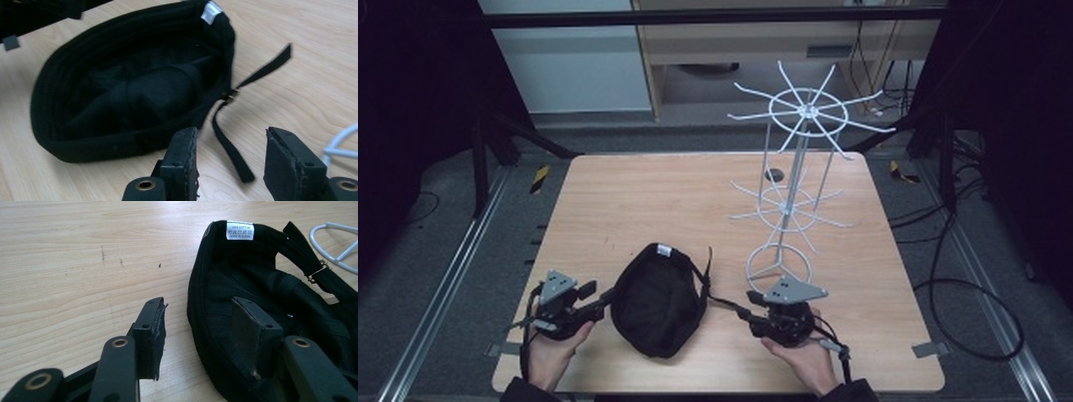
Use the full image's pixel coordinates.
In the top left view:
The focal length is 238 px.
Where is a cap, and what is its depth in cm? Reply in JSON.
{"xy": [128, 93], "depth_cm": 20.1}
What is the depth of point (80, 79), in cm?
26.5
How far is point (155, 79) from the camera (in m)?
0.208
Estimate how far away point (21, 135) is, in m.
0.237
